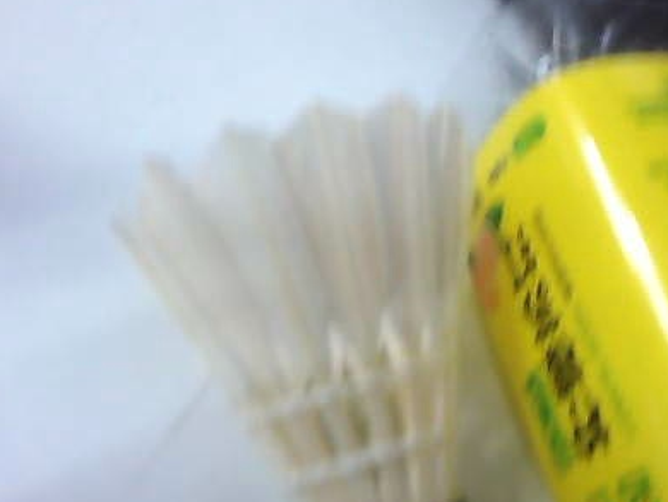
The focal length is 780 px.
- Tell me how far into the scene the spot at pixel <220, 473> sits, measured from the camera.
A: 9.0 centimetres
B: 13.9 centimetres
- B
- Please report the distance between the lens and the spot at pixel <357, 312>.
A: 20.1 centimetres
B: 35.8 centimetres
C: 6.3 centimetres
D: 11.3 centimetres
- D
- Estimate how far from the lens the spot at pixel <276, 199> is.
A: 5.8 centimetres
B: 20.9 centimetres
C: 11.0 centimetres
D: 39.8 centimetres
- C
- How far back from the spot at pixel <459, 161> is the spot at pixel <259, 2> along the optical axis?
A: 8.6 centimetres
B: 18.6 centimetres
C: 40.3 centimetres
- A
- Less than 8 centimetres between the lens and the spot at pixel <516, 124>?
A: Yes
B: No
- B
- i need the depth for the spot at pixel <554, 168>
A: 26.8 centimetres
B: 13.5 centimetres
- B
